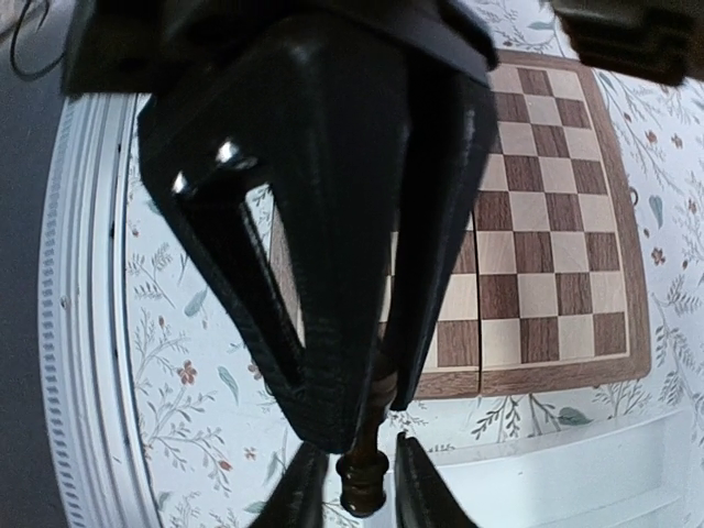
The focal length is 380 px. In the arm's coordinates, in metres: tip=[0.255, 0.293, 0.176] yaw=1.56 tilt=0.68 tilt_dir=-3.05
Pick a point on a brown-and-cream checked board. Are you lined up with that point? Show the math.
Brown-and-cream checked board: pixel (543, 312)
Where the gripper would land if lowered vertically: (358, 453)
Error right in the picture ≈ 0.117 m
Error up in the picture ≈ 0.047 m
Picture right, in the arm's axes = (cos(yaw), sin(yaw)) = (cos(1.56), sin(1.56)) = (0.011, 1.000)
Picture up, in the arm's axes = (-sin(yaw), cos(yaw)) = (-1.000, 0.011)
Move = error right × picture right + error up × picture up = 0.117 × (0.011, 1.000) + 0.047 × (-1.000, 0.011) = (-0.046, 0.118) m
Target = tip + move = (0.255, 0.293) + (-0.046, 0.118) = (0.209, 0.411) m
Length of the move = √((-0.046)² + 0.118²) = 0.127 m
Lined up (within 0.02 m)? 0.127 ≥ 0.02, so no
